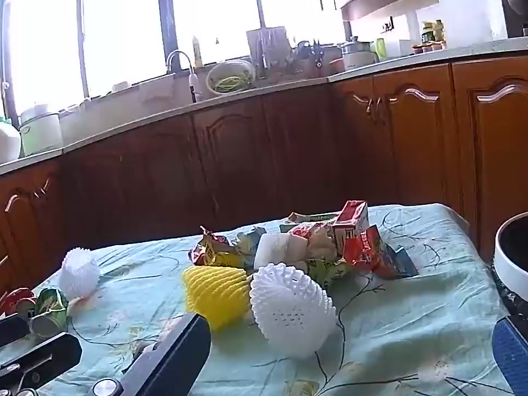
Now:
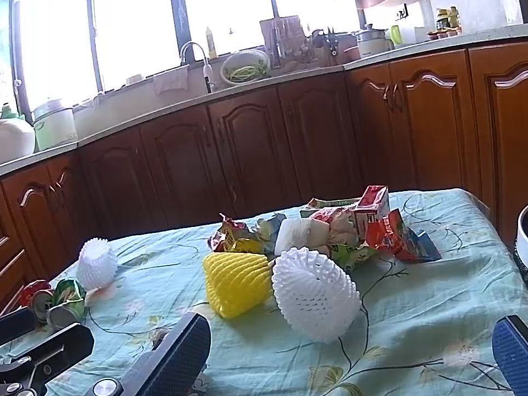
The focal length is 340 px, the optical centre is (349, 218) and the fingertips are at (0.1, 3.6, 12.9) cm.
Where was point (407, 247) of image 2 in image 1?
[384, 263]
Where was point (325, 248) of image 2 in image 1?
[303, 263]
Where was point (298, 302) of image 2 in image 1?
[275, 317]
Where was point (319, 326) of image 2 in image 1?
[295, 341]
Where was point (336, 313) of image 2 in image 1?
[312, 328]
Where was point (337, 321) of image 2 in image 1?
[313, 336]
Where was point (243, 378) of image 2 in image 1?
[221, 391]
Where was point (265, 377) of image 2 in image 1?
[243, 391]
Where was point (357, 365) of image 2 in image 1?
[333, 380]
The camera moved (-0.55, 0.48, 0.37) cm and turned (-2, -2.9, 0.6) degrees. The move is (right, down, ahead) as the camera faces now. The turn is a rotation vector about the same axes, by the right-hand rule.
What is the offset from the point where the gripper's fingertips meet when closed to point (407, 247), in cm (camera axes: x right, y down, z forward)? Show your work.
Match in image 1: (384, 263)
Lens distortion: small
Without the rotation = (384, 263) rotated by (2, 2.9, -0.6) degrees = (402, 251)
Disparity in x = 402 - 407 = -5 px, too small to triangulate
Depth: about 37.9 cm
Right of the camera: about 6.6 cm
Down from the camera: about 3.3 cm
From the fingertips = (right, down, depth) - fingertips = (6.6, 3.3, 37.9) - (0.1, 3.6, 12.9) = (6.5, -0.3, 25.0) cm
Would the fingertips close on that exact spot? no
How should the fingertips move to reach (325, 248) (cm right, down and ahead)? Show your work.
Match in image 1: (303, 263)
Lens distortion: small
Without the rotation = (303, 263) rotated by (2, 2.9, -0.6) degrees = (321, 251)
Disparity in x = 321 - 325 = -4 px, too small to triangulate
Depth: about 38.0 cm
Right of the camera = (x - centre x) * depth / focal length = (325 - 349) * 38.0 / 340 = -2.7 cm
Down from the camera = (y - centre y) * depth / focal length = (248 - 218) * 38.0 / 340 = 3.4 cm
From the fingertips = (right, down, depth) - fingertips = (-2.7, 3.4, 38.0) - (0.1, 3.6, 12.9) = (-2.8, -0.2, 25.1) cm
Would the fingertips close on that exact spot? no
